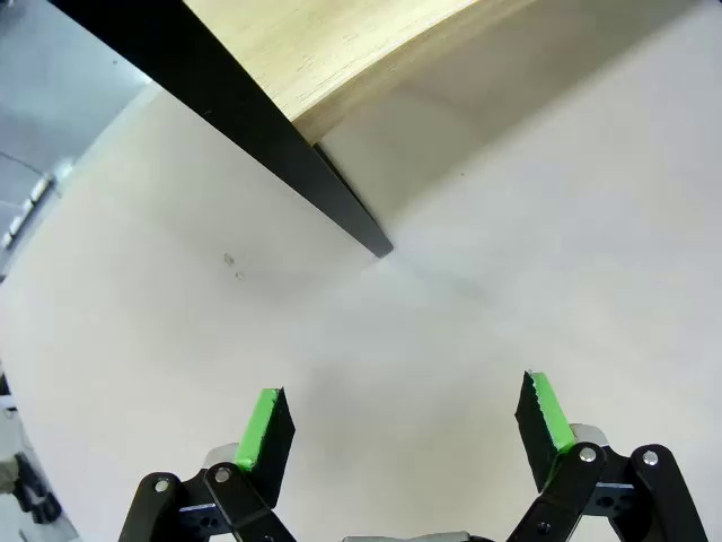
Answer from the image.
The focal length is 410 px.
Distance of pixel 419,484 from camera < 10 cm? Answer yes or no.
No
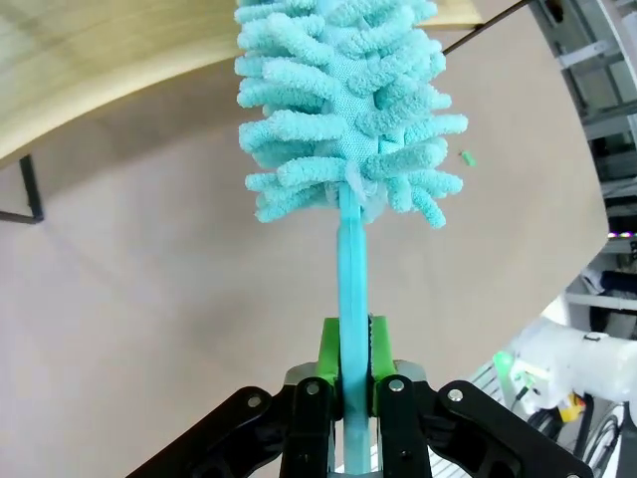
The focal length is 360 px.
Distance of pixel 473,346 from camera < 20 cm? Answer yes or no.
No
